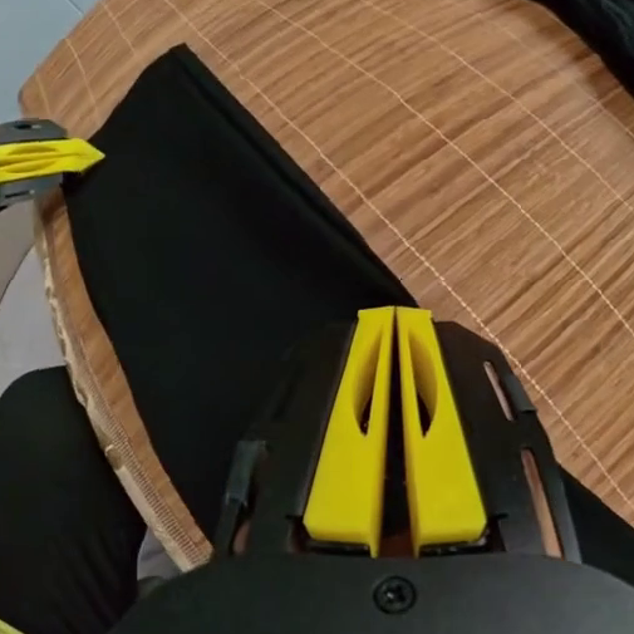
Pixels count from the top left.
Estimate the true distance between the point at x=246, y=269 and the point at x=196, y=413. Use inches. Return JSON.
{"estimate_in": 3.8}
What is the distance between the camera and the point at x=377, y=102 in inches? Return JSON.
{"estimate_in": 8.7}
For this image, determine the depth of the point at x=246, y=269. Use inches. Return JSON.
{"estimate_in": 8.5}
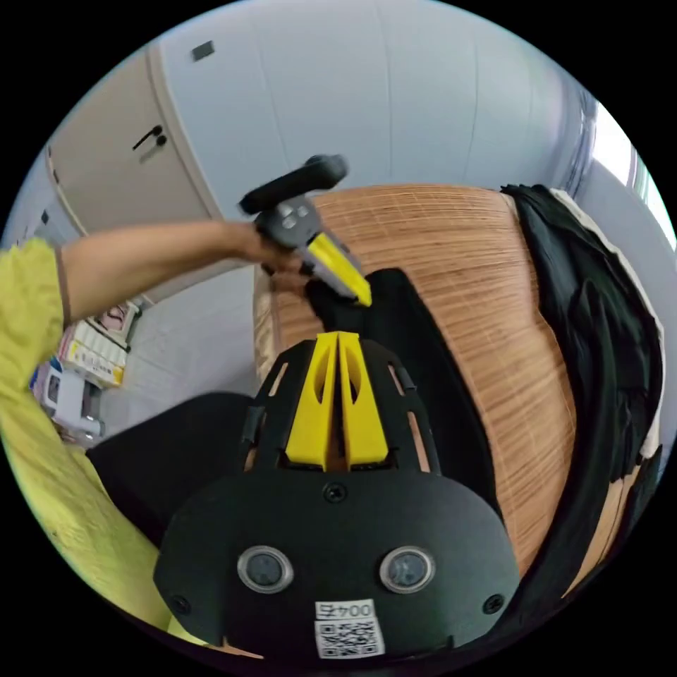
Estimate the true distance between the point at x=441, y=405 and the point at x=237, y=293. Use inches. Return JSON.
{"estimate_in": 47.5}
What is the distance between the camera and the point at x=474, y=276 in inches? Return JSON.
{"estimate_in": 12.1}
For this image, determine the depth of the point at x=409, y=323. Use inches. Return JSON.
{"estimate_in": 10.2}
